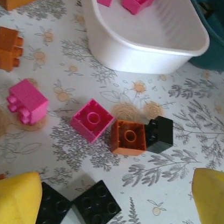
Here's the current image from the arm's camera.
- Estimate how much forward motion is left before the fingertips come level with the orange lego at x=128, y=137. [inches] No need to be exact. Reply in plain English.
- The fingertips would draw even with the orange lego at x=128, y=137 after a forward move of 5 inches.
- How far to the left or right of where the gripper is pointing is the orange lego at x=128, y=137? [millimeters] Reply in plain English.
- With respect to the gripper tips, the lateral displacement of the orange lego at x=128, y=137 is 15 millimeters right.
